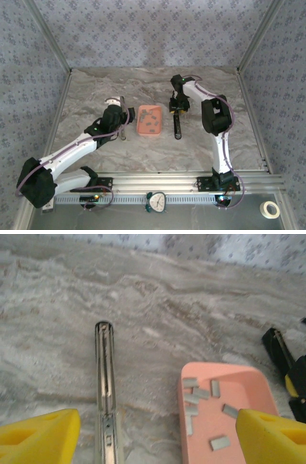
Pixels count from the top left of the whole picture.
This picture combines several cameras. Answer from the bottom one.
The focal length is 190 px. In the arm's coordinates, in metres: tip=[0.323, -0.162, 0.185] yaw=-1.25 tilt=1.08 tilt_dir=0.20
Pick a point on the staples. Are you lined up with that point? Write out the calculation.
Staples: pixel (201, 393)
Spot straight below the gripper: (129, 456)
Gap right in the image ~ 0.100 m
Gap up in the image ~ 0.084 m
Image right, in the arm's axes = (cos(yaw), sin(yaw)) = (cos(-1.25), sin(-1.25)) = (0.315, -0.949)
Image up, in the arm's axes = (-sin(yaw), cos(yaw)) = (0.949, 0.315)
Move = gap right * image right + gap up * image up = 0.100 * (0.315, -0.949) + 0.084 * (0.949, 0.315) = (0.111, -0.068) m
Goal = tip + move = (0.323, -0.162) + (0.111, -0.068) = (0.434, -0.230) m
Distance to move = sqrt(0.111**2 + (-0.068)**2) = 0.130 m
Lined up (within 0.02 m)? 0.130 >= 0.02, so no
